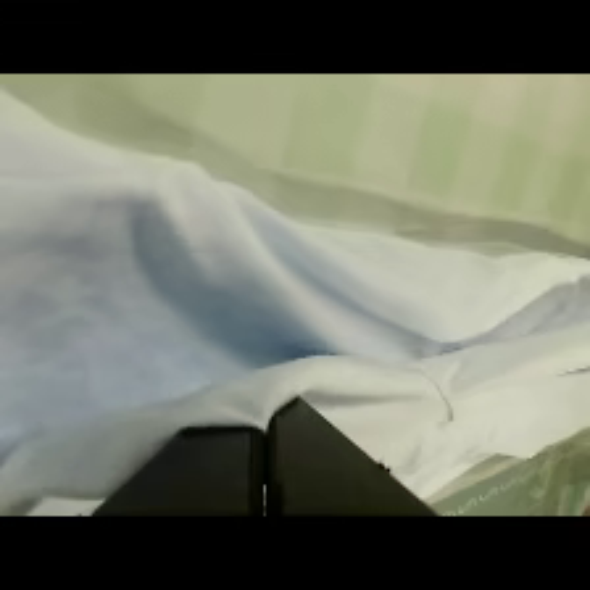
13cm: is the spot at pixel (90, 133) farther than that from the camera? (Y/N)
Y
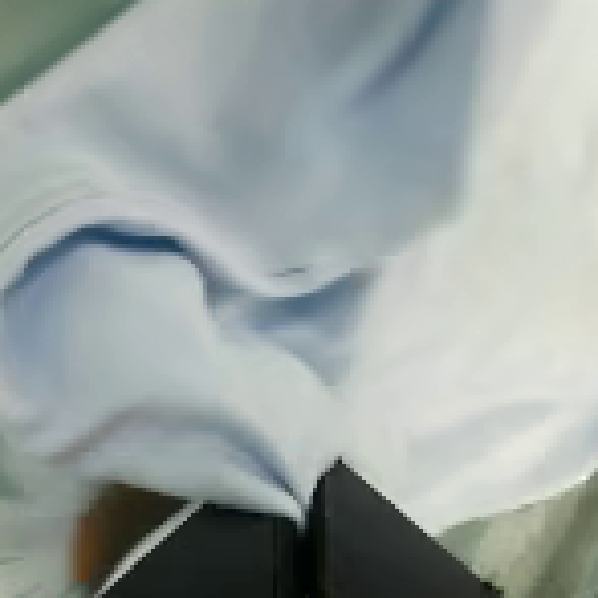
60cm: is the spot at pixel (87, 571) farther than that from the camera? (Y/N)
N
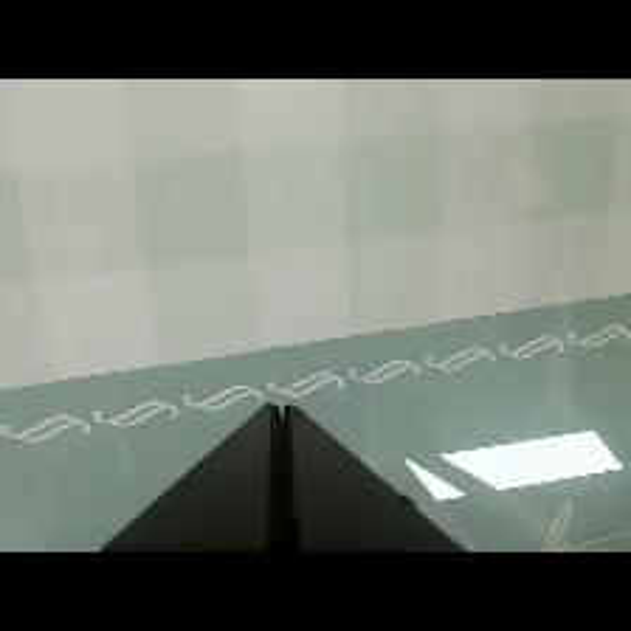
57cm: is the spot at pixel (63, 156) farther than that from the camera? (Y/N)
N
